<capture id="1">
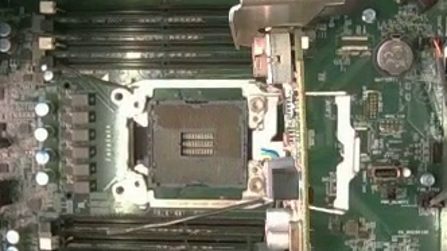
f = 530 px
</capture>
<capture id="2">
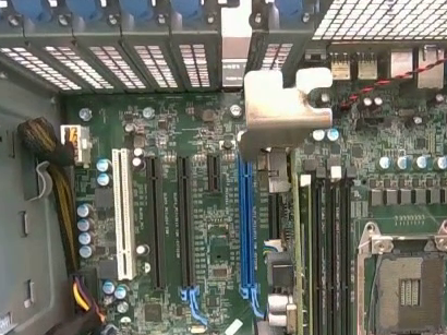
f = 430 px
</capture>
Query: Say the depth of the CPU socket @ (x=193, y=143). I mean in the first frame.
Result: 12.3 in or so.
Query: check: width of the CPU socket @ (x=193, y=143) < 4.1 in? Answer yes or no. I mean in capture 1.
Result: Yes.
